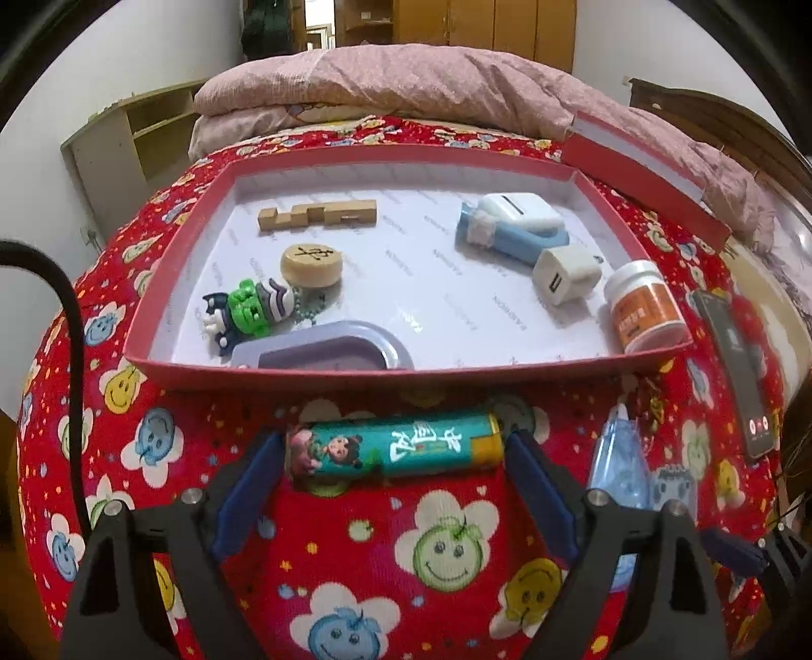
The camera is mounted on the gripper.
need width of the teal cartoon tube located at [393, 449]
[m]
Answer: 0.022 metres.
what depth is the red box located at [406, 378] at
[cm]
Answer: 10.3 centimetres.
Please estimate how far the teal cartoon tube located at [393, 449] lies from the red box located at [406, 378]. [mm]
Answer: 26 millimetres.
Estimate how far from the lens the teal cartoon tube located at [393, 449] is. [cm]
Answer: 10.6 centimetres.
